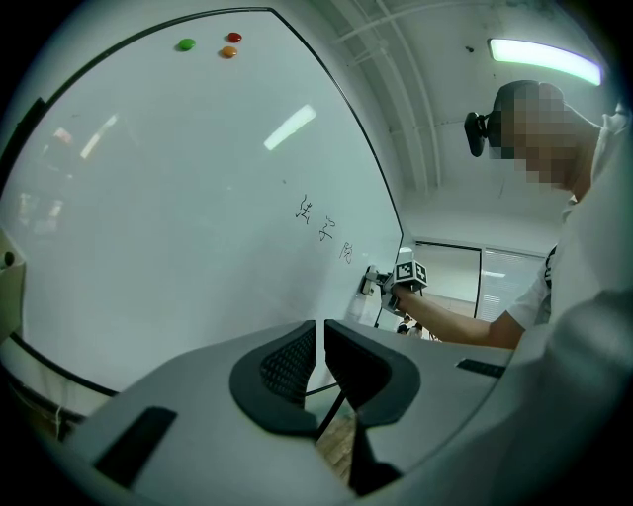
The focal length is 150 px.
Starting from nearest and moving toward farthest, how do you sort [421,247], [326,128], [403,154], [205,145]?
[205,145] < [326,128] < [403,154] < [421,247]

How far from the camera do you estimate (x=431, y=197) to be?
2051 mm

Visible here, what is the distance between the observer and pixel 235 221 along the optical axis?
0.670ft

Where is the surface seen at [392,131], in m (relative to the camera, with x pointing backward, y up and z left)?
(-1.677, 1.703, -1.040)

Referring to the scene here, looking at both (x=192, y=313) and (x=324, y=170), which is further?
(x=324, y=170)

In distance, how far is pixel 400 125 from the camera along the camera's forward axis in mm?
1530

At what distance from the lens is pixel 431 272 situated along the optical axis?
2.458 m

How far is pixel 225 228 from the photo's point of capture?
193 mm

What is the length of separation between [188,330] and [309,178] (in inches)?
13.61

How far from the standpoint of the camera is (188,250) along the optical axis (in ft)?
0.525

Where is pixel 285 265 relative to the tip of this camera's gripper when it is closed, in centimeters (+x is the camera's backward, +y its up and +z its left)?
(-16.8, 2.5, 7.3)

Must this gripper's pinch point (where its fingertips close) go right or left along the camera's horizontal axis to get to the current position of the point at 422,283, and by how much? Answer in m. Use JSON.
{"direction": "right", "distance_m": 0.283}

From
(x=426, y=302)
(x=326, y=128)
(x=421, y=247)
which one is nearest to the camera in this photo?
(x=326, y=128)

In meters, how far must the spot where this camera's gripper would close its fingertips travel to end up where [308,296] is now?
0.230

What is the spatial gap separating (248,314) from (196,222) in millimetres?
167

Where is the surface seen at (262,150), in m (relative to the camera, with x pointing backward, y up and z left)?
(-0.216, 0.169, 0.096)

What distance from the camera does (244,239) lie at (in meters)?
0.217

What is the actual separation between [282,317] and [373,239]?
0.437 meters

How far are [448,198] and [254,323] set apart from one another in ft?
9.502

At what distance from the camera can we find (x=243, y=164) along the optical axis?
19.9 centimetres

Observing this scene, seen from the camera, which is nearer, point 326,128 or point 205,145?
point 205,145

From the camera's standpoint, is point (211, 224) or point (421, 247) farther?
point (421, 247)

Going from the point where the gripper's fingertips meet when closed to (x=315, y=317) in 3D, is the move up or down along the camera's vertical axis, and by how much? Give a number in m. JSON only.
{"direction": "down", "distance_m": 0.116}

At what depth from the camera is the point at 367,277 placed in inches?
20.35

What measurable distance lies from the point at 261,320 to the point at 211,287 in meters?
0.112

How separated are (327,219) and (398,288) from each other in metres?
0.288

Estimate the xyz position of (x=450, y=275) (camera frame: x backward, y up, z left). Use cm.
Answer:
(-223.6, -46.0, -243.9)
